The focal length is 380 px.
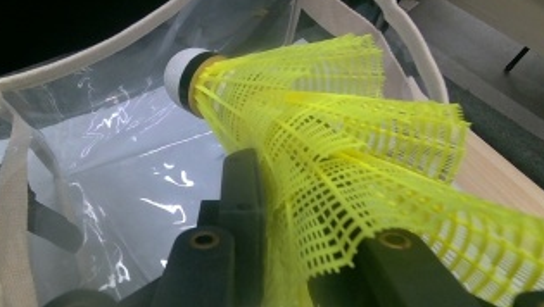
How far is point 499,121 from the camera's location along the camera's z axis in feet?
4.89

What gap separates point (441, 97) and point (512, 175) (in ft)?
1.09

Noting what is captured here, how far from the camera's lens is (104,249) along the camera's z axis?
316 mm

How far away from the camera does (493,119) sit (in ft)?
4.89

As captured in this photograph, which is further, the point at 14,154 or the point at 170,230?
the point at 170,230

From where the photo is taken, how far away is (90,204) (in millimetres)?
341

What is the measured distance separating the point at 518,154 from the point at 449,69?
45.2 centimetres

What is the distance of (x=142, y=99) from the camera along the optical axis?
0.43 meters

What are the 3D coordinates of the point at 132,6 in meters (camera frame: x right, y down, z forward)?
(-0.314, -0.331, 0.819)

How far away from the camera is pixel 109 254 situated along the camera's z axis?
1.030ft

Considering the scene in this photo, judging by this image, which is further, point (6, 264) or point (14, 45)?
point (14, 45)

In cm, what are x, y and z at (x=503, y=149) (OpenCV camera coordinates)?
(82.8, -1.5, 140.8)

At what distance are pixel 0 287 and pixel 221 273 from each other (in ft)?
0.52

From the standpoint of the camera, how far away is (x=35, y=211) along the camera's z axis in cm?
23.6

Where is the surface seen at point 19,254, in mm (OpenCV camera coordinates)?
(-136, 55, 192)

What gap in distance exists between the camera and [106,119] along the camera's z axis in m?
0.40

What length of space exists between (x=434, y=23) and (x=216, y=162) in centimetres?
178.3

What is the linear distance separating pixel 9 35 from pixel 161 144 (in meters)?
0.57

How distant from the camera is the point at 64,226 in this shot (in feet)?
0.81

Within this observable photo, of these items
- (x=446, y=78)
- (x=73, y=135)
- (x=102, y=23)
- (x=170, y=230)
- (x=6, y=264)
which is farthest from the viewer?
(x=446, y=78)

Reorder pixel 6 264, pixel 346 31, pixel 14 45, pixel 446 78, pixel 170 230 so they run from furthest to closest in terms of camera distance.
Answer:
pixel 446 78 > pixel 14 45 > pixel 170 230 > pixel 346 31 > pixel 6 264

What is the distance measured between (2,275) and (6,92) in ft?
0.29

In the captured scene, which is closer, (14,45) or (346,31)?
(346,31)
